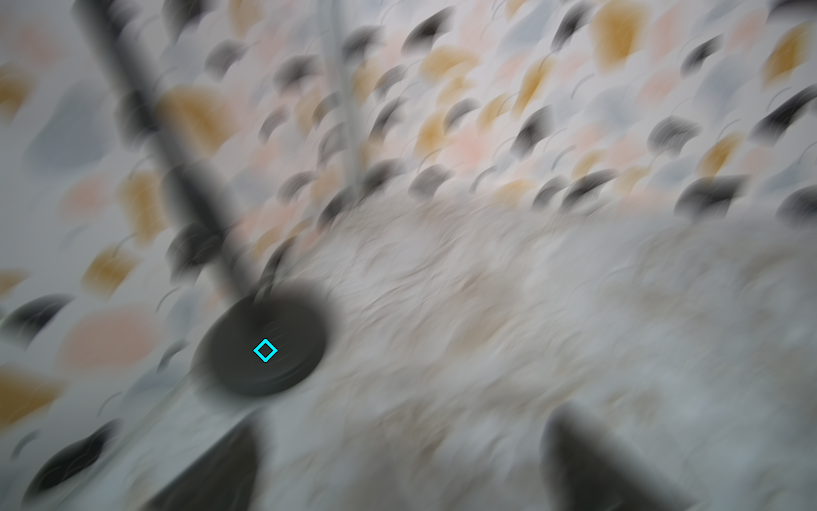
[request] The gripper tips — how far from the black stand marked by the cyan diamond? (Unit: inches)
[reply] 7.2
